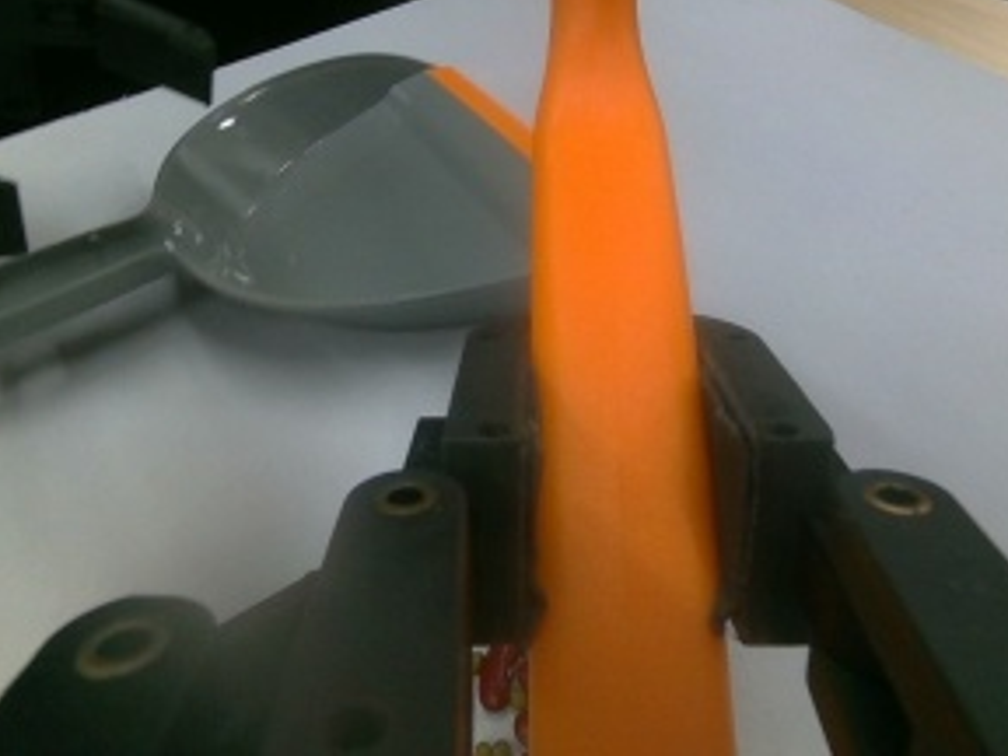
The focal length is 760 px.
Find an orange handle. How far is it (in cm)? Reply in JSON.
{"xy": [628, 691], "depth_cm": 7.4}
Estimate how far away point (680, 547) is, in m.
0.080
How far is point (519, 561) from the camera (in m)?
0.076
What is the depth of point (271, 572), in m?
0.204
